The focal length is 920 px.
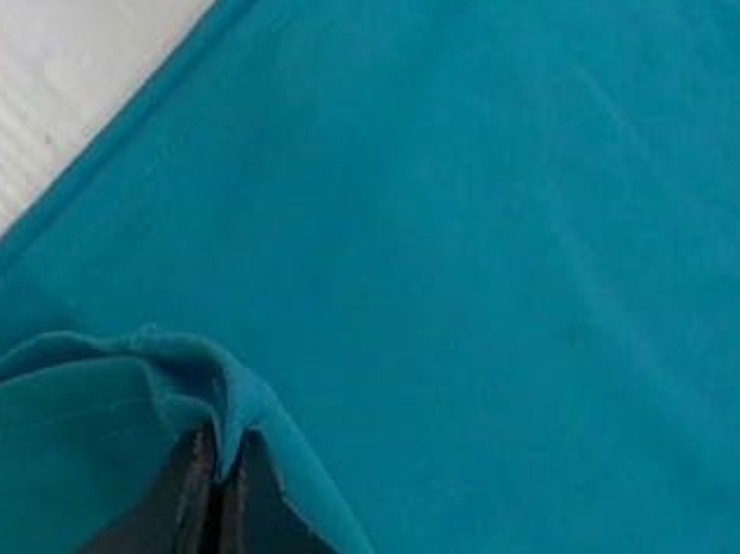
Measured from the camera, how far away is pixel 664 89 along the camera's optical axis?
0.310 metres

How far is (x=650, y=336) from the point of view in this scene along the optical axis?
0.317m

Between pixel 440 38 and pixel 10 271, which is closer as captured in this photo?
pixel 10 271

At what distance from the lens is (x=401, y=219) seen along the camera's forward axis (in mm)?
266

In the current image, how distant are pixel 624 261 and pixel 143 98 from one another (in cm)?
16.6

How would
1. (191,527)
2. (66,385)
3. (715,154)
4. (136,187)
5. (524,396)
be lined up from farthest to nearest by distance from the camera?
(715,154), (524,396), (136,187), (66,385), (191,527)

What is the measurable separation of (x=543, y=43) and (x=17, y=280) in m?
0.169

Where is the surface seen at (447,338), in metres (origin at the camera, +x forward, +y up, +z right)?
(0.277, -0.019, 0.023)

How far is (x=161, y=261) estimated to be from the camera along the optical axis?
0.231 metres

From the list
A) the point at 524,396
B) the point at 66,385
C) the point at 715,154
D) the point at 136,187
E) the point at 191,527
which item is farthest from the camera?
the point at 715,154

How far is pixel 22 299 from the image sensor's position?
0.215m

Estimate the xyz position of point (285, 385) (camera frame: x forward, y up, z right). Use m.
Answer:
(0.252, -0.030, -0.024)

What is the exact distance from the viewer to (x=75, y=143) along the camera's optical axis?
21.9 centimetres

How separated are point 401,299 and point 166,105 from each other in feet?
0.285

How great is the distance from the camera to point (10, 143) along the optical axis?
21.1cm

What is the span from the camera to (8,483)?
209 mm

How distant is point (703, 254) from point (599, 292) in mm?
47

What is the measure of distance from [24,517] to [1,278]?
5.9 cm

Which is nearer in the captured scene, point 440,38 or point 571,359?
point 440,38

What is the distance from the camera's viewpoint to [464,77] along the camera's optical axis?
0.272 meters

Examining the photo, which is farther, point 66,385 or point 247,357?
point 247,357

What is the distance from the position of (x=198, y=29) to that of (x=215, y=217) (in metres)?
0.047

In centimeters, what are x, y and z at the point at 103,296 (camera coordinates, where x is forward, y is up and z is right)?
(22.4, -0.5, -6.7)
